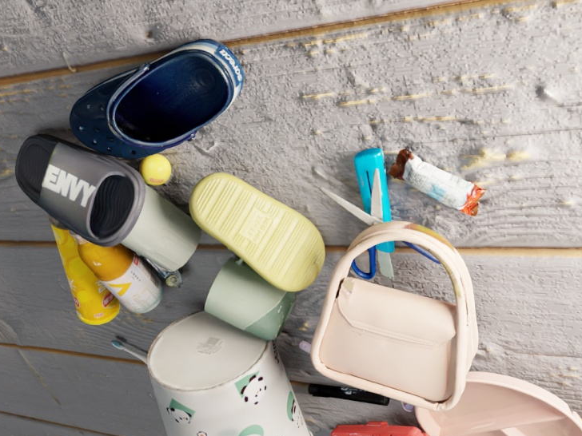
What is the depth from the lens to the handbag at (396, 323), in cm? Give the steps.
Edge pixels: (430, 229), (378, 394)
Actual span across the line of sight ≈ 20.4 cm
Apparent span = √((430 − 378)² + (394 − 229)²) = 173 px
Focal length ≈ 730 px
Depth = focal length × actual span / apparent span = 730 × 20.4 / 173 = 86.1 cm
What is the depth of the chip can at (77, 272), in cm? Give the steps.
Edge pixels: (50, 218), (117, 315)
Actual span across the line of sight ≈ 18.2 cm
Apparent span = √((117 − 50)² + (315 − 218)²) = 118 px
Depth = focal length × actual span / apparent span = 730 × 18.2 / 118 = 112.6 cm
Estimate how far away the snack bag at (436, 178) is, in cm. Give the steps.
Edge pixels: (395, 161), (478, 205)
Actual span across the line of sight ≈ 9.9 cm
Apparent span = √((478 − 395)² + (205 − 161)²) = 94 px
Depth = focal length × actual span / apparent span = 730 × 9.9 / 94 = 76.9 cm
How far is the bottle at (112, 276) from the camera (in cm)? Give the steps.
Edge pixels: (73, 234), (149, 312)
Actual span across the line of sight ≈ 15.8 cm
Apparent span = √((149 − 73)² + (312 − 234)²) = 109 px
Depth = focal length × actual span / apparent span = 730 × 15.8 / 109 = 105.8 cm
